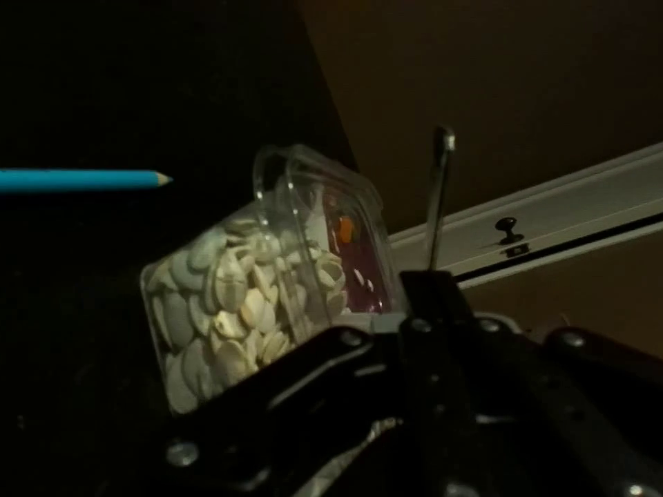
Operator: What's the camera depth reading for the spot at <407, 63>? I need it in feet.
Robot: roughly 4.3 ft
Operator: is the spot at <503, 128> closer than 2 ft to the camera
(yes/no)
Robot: no
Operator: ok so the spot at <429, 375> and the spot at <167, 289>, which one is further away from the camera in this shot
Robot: the spot at <167, 289>
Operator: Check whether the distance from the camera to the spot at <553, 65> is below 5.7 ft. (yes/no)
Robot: yes
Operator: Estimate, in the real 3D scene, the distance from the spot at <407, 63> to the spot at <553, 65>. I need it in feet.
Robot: roughly 1.3 ft
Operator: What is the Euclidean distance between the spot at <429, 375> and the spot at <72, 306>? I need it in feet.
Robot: roughly 0.3 ft
